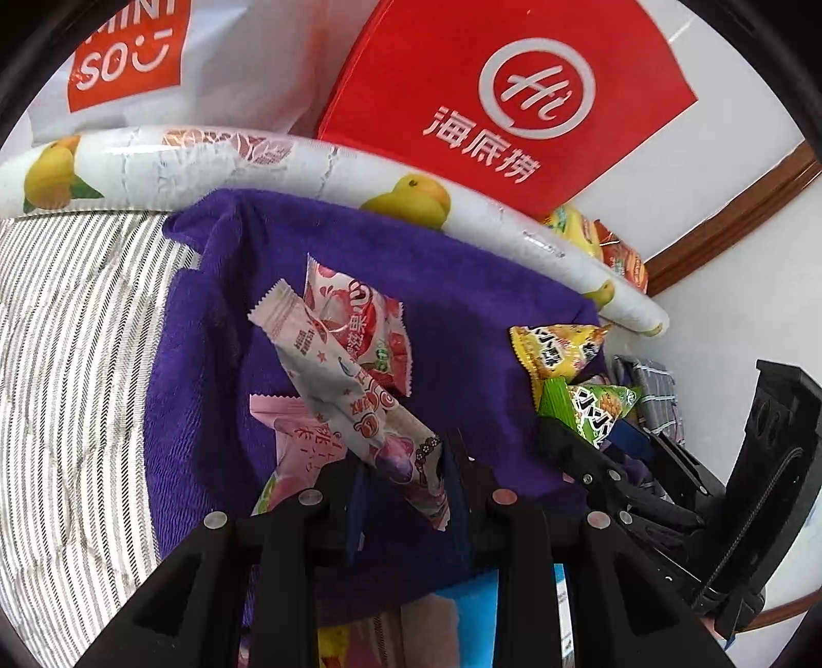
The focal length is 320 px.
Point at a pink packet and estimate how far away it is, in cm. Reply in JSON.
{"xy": [338, 390], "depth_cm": 9.0}
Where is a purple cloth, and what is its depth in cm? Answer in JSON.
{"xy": [209, 458], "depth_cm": 9.9}
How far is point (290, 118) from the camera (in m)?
0.167
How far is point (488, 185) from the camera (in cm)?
22.5
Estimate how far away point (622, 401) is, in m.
0.154
